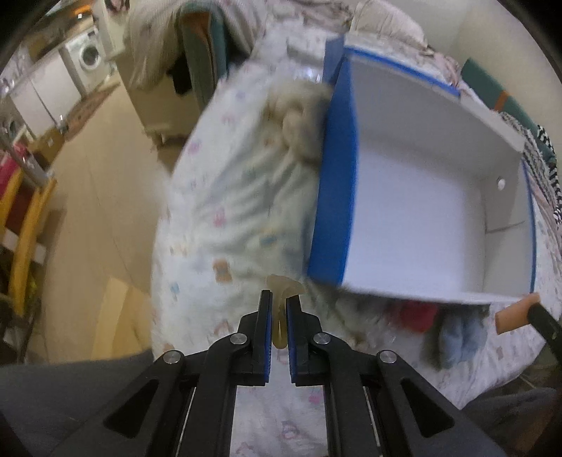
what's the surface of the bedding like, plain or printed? It's a pale fabric with a scattered print of small motifs.
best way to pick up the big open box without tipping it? Grip it by opposite side walls and keep it level while lifting.
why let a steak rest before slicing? so it keeps more of its juices
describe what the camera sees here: A black gripper hovers over pale printed bedding with a big open box that's white inside and blue outside, with soft items around it and a tan floor to the left.
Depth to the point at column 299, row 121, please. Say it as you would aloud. twenty-seven centimetres
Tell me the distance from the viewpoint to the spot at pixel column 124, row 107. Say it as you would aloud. one hundred six centimetres
